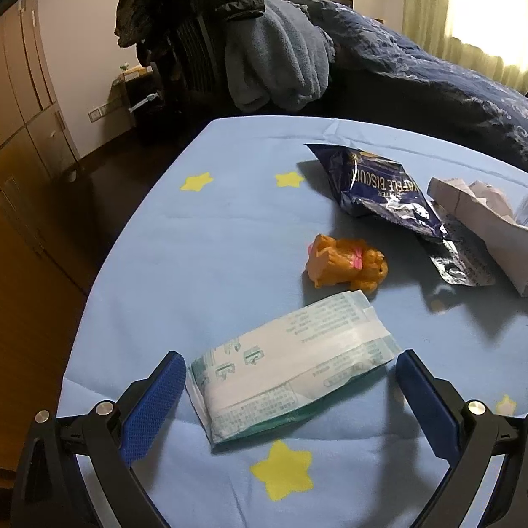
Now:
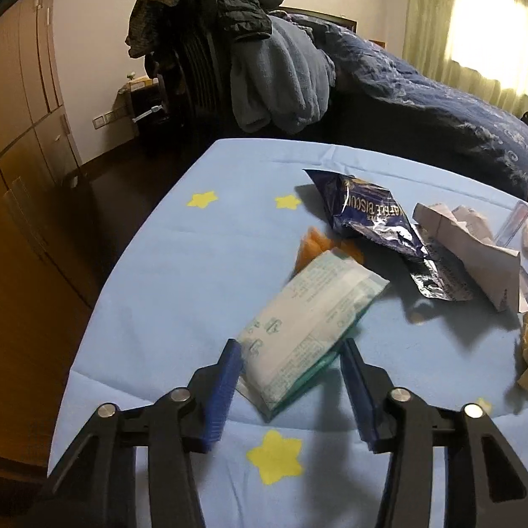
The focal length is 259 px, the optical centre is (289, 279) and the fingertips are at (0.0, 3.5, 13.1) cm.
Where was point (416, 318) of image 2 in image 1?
[437, 306]
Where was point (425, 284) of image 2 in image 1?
[447, 268]
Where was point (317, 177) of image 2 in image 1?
[320, 151]
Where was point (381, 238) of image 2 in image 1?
[395, 216]
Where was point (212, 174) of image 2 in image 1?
[208, 155]
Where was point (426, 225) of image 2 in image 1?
[443, 201]
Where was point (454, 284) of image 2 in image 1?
[476, 267]
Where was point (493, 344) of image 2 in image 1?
[517, 334]
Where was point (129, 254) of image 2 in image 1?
[119, 246]
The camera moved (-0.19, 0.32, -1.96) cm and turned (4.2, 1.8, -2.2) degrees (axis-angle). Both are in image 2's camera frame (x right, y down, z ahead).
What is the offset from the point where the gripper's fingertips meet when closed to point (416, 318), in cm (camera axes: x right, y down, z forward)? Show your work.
In image 1: (437, 306)
Lens distortion: large, but it has little effect on this depth
With the camera's turn undone = (437, 306) rotated by (-4.2, -1.8, 2.2) degrees = (426, 330)
Shift in y = 330 − 318 = 12 px
Pixels from centre = 330 − 279 = 51 px
Depth = (focal length × move down − pixels from centre × move ahead) ÷ shift = (259 × 0.32 − 51 × (-1.96)) ÷ 12 = (82.88 − (-99.96)) ÷ 12 = 182.84 ÷ 12 = 15.2 cm
Right of the camera ≈ 8.3 cm
Down from the camera ≈ 2.5 cm
Offset = (right, down, depth) − fingertips = (8.3, 2.5, 15.2) − (0.0, 3.5, 13.1) = (8.3, -1.0, 2.1) cm
Between the fingers? no
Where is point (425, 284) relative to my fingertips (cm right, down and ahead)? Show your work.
In image 1: (447, 268)
Lens distortion: too large to triangulate
Estimated depth ≈ 15.1 cm
Right of the camera ≈ 8.8 cm
Down from the camera ≈ 0.3 cm
Offset = (right, down, depth) − fingertips = (8.8, 0.3, 15.1) − (0.0, 3.5, 13.1) = (8.8, -3.2, 2.0) cm
Between the fingers? no
